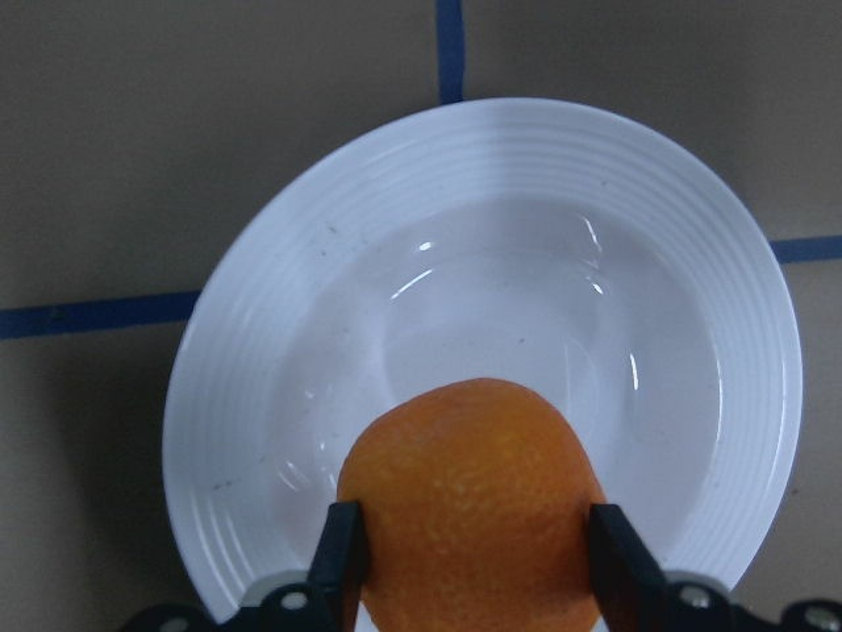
[request] After going 100mm forward, am I still short of the plate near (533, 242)? Answer yes or no.
[reply] no
[request] I need the offset from my fingertips to the orange along my own left/right, up/down and forward/back axes. Use mm.
[reply] 1 to the left / 20 up / 12 back
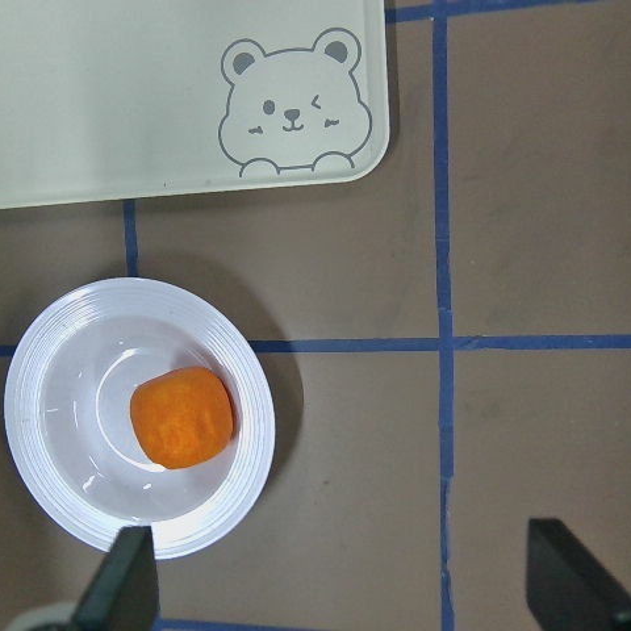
[request] After going 600mm forward, am I still short of the plate near (115, 334)? Answer yes or no.
[reply] no
